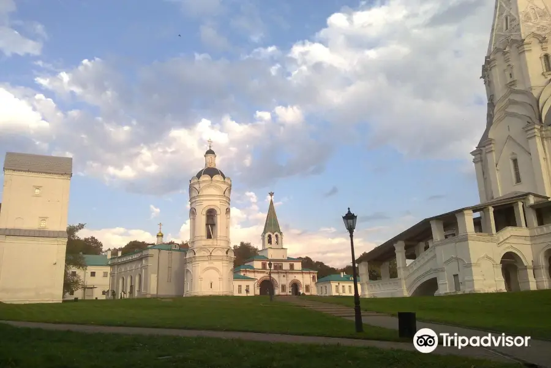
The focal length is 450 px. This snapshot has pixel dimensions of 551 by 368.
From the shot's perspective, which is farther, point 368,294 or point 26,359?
point 368,294

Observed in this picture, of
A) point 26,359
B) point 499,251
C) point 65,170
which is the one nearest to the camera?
point 26,359

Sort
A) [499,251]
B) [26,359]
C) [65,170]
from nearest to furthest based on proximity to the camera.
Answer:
[26,359] → [499,251] → [65,170]

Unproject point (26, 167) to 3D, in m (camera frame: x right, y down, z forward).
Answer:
(-22.16, -1.50, 40.06)

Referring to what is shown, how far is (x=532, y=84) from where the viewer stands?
42500mm

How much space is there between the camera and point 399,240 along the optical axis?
37750 mm

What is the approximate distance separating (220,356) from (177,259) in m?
50.5

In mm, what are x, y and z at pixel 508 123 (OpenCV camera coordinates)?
(22561, -5840, 43688)

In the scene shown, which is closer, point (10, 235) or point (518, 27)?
point (10, 235)

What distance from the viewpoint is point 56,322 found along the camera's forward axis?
18.0m

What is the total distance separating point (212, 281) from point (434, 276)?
83.5 ft

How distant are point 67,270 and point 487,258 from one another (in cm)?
4440

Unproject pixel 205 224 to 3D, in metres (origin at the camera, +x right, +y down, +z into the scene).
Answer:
(-8.23, 4.78, 52.97)

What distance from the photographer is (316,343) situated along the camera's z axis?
11.3 m

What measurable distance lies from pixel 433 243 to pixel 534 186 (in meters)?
13.4

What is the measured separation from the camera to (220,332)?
15156 millimetres

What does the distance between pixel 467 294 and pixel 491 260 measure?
4.07m

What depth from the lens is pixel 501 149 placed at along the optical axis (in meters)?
44.1

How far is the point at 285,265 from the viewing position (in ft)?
247

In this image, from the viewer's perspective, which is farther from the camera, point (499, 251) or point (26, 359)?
point (499, 251)

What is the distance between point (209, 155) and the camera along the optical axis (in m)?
57.4

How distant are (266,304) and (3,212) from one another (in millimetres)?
24577

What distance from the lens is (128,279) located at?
207ft
